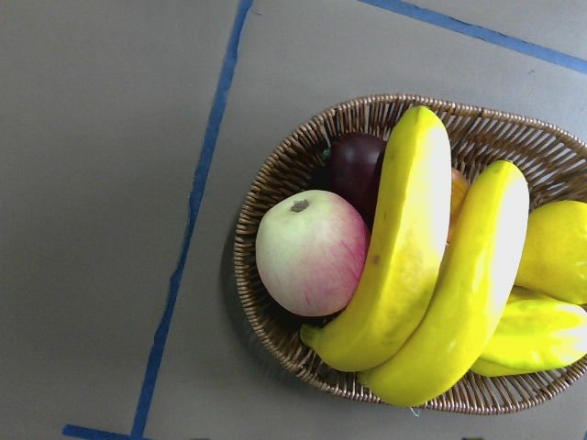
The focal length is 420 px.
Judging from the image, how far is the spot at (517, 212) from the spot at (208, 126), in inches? 9.0 in
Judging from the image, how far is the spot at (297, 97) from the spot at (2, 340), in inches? 11.9 in
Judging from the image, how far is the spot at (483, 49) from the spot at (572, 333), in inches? 9.1 in
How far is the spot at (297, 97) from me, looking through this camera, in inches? 13.3 in
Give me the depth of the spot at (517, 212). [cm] 26.2 cm
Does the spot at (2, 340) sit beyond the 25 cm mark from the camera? yes
